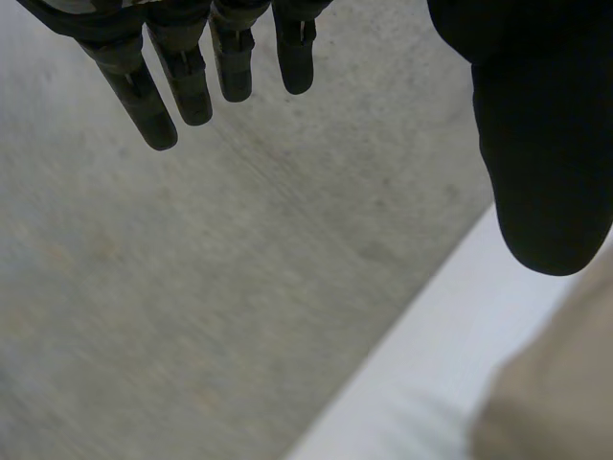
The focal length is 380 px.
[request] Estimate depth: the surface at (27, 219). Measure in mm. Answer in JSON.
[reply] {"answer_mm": 522}
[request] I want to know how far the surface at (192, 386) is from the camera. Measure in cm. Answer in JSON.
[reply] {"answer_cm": 54.0}
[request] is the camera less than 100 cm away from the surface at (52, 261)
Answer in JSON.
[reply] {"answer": true}
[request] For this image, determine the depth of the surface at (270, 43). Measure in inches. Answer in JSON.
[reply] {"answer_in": 24.8}
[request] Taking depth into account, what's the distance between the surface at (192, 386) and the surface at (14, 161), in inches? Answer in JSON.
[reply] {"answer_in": 16.1}
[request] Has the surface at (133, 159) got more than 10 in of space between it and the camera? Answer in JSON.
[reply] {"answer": true}
